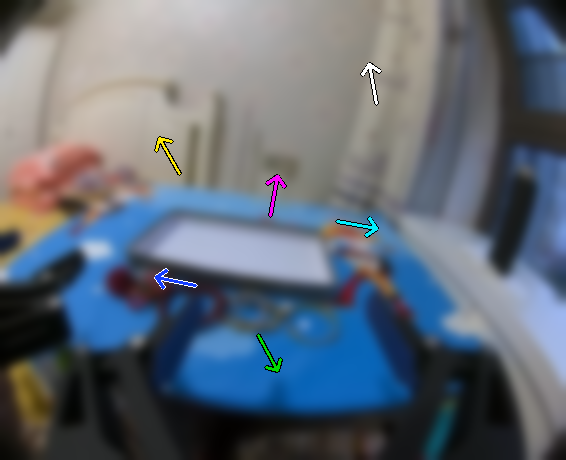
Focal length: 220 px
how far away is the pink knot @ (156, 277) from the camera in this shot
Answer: 234 millimetres
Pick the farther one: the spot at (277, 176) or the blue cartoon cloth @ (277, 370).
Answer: The spot at (277, 176)
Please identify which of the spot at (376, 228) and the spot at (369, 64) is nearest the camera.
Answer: The spot at (376, 228)
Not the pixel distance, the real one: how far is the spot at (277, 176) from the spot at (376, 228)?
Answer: 654 millimetres
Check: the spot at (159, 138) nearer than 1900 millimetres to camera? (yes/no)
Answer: Yes
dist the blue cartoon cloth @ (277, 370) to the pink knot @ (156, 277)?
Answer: 173 millimetres
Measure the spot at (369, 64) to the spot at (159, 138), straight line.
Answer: 1175 millimetres
